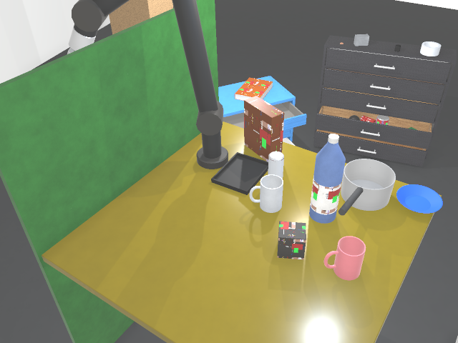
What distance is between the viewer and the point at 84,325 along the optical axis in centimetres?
166.8

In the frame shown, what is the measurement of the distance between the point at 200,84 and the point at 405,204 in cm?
80.4

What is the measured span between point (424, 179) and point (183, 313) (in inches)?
79.03

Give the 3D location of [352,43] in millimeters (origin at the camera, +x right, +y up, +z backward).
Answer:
(739, 764, -2654)

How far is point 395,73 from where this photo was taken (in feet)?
8.486

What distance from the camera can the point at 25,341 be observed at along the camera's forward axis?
189.2cm

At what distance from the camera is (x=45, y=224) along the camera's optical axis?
1.341m

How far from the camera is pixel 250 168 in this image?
66.27 inches

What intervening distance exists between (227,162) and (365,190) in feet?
1.718

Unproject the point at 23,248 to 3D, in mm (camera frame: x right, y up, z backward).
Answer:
(-1074, -402, -2315)

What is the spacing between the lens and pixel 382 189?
1.434 meters

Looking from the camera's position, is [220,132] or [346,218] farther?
[220,132]

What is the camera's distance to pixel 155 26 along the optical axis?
1.452 m

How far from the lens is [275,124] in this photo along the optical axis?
1.614 meters

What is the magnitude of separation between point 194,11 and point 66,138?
0.546m

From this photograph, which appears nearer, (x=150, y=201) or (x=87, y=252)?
(x=87, y=252)

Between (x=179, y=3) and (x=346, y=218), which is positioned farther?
(x=346, y=218)
